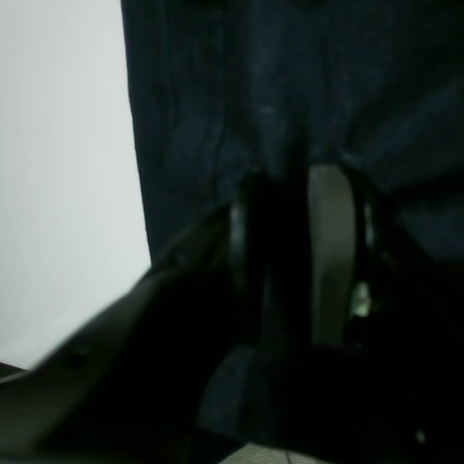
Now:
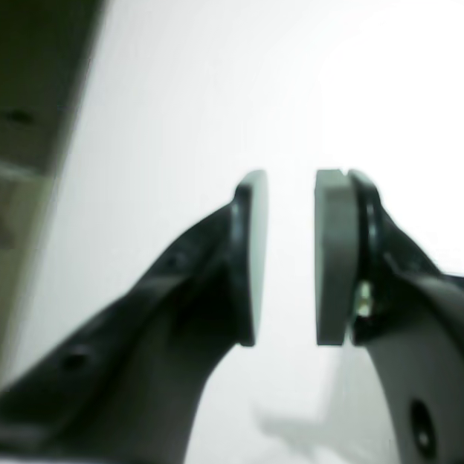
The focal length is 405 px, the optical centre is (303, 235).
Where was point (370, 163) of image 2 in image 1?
out of view
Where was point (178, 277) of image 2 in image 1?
on the gripper
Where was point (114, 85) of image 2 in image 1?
out of view
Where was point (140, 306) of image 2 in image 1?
on the gripper
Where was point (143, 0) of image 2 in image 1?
out of view
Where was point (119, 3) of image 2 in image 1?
out of view
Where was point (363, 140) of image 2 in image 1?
out of view
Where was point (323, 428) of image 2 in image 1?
out of view
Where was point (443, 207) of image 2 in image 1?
out of view
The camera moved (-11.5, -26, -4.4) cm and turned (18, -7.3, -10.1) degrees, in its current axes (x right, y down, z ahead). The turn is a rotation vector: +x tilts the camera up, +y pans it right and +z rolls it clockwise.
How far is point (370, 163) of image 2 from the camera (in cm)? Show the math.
Match in image 1: out of view, so can't triangulate
Depth ≈ 23.8 cm
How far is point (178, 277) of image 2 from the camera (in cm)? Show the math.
Match in image 1: it moves with the camera, so can't triangulate
Depth ≈ 7.9 cm
